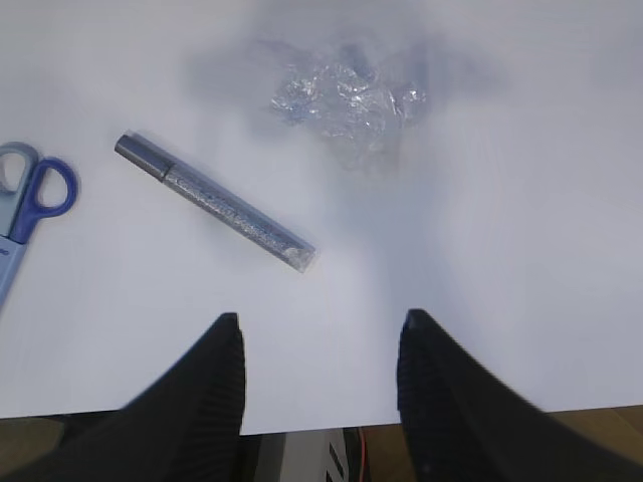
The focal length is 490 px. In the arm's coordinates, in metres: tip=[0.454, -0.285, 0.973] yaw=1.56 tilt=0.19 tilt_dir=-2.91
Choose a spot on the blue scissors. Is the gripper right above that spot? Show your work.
Blue scissors: at (21, 208)
Where the gripper would land: (325, 192)
Offset right in the image ≈ -0.181 m
Offset up in the image ≈ -0.010 m
Image right, in the arm's axes = (cos(yaw), sin(yaw)) = (cos(1.56), sin(1.56)) = (0.011, 1.000)
Image up, in the arm's axes = (-sin(yaw), cos(yaw)) = (-1.000, 0.011)
Move = offset right × image right + offset up × image up = -0.181 × (0.011, 1.000) + (-0.010) × (-1.000, 0.011) = (0.008, -0.181) m
Target = tip + move = (0.454, -0.285) + (0.008, -0.181) = (0.462, -0.466) m
Distance to move = √(0.008² + (-0.181)²) = 0.181 m
Lined up (within 0.02 m)? 0.181 ≥ 0.02, so no
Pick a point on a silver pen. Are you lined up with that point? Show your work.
Silver pen: at (184, 180)
Where the gripper would land: (325, 192)
Offset right in the image ≈ -0.082 m
Offset up in the image ≈ 0.008 m
Image right, in the arm's axes = (cos(yaw), sin(yaw)) = (cos(1.56), sin(1.56)) = (0.011, 1.000)
Image up, in the arm's axes = (-sin(yaw), cos(yaw)) = (-1.000, 0.011)
Move = offset right × image right + offset up × image up = -0.082 × (0.011, 1.000) + 0.008 × (-1.000, 0.011) = (-0.009, -0.082) m
Target = tip + move = (0.454, -0.285) + (-0.009, -0.082) = (0.445, -0.367) m
Distance to move = √((-0.009)² + (-0.082)²) = 0.082 m
Lined up (within 0.02 m)? 0.082 ≥ 0.02, so no
